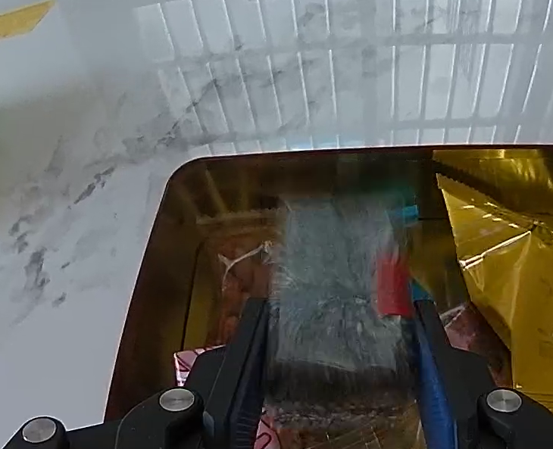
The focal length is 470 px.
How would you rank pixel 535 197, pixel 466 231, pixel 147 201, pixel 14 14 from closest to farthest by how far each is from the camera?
pixel 466 231, pixel 535 197, pixel 147 201, pixel 14 14

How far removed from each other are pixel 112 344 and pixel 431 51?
258mm

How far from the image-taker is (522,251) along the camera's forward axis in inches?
5.56

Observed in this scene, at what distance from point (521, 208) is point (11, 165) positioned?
1.016ft

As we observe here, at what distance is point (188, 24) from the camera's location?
0.351 meters

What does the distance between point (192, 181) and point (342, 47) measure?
0.572 feet

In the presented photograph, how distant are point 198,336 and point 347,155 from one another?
3.67 inches

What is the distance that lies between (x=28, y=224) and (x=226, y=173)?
14.6 centimetres

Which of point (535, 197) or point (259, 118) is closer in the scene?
point (535, 197)

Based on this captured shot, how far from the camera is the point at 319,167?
6.98 inches

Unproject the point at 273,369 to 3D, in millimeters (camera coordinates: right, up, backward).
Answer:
(-1, -30, -93)

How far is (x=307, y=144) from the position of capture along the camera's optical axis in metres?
0.249

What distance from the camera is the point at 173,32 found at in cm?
34.7

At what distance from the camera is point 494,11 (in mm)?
304

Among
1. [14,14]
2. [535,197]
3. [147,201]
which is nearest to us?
[535,197]

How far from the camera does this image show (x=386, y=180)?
0.179 metres

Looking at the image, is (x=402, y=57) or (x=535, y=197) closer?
(x=535, y=197)

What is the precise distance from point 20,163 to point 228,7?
0.206 metres

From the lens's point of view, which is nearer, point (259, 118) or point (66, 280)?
point (66, 280)

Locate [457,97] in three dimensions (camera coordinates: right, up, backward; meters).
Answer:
(0.106, 0.075, -0.253)

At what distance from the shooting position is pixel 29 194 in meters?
0.264

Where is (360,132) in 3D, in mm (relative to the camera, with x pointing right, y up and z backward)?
(45, 50, -248)

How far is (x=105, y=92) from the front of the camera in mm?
313
